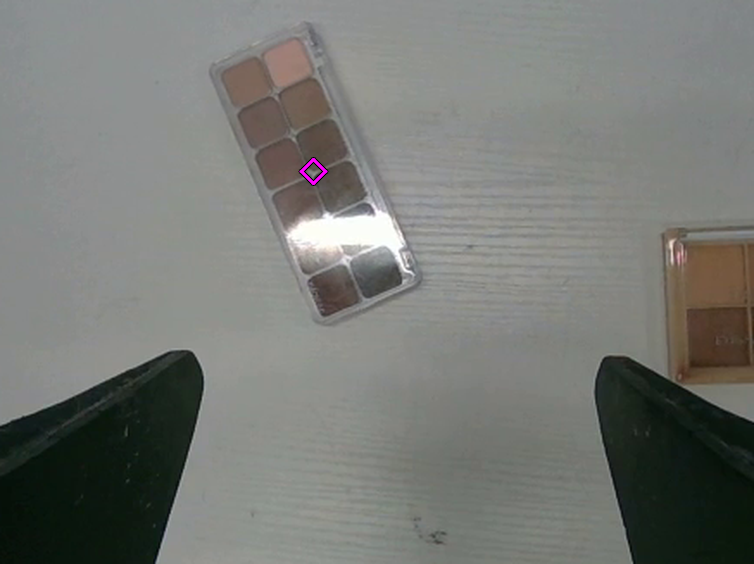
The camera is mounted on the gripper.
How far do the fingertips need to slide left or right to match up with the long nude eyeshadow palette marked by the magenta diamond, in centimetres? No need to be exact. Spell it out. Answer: Left by four centimetres.
